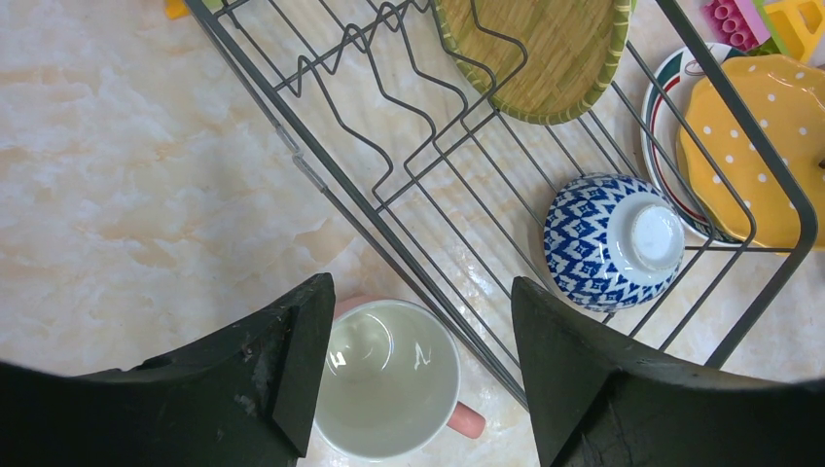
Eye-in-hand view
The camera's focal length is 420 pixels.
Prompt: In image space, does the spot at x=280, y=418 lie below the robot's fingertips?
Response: Yes

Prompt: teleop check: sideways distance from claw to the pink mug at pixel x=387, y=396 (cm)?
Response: Left by 2.0 cm

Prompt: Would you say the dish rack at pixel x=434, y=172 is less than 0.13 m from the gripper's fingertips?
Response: No

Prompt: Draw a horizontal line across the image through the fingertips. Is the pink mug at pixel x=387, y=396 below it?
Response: Yes

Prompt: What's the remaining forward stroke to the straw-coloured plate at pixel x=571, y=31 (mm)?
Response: 158 mm

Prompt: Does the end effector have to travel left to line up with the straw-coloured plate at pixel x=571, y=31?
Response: No

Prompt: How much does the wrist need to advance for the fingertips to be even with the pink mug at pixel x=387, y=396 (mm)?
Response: 11 mm

